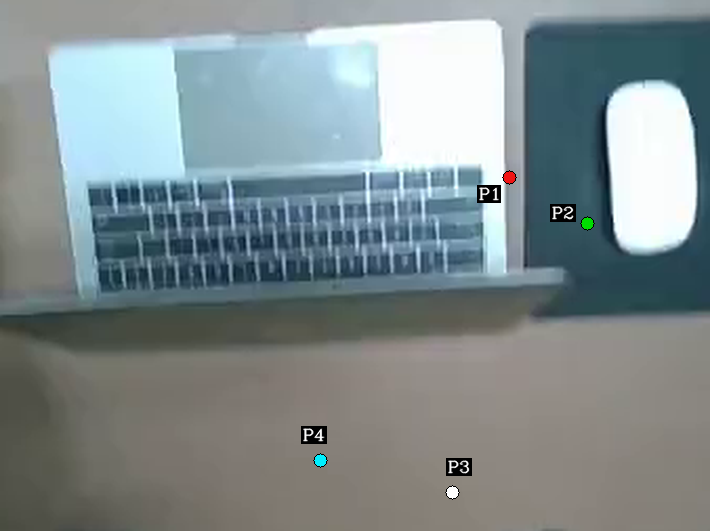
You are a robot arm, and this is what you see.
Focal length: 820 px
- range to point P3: 24.1 inches
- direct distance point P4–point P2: 10.3 inches
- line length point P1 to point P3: 9.5 inches
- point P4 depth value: 23.9 inches
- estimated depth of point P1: 22.5 inches
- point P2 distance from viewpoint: 22.7 inches
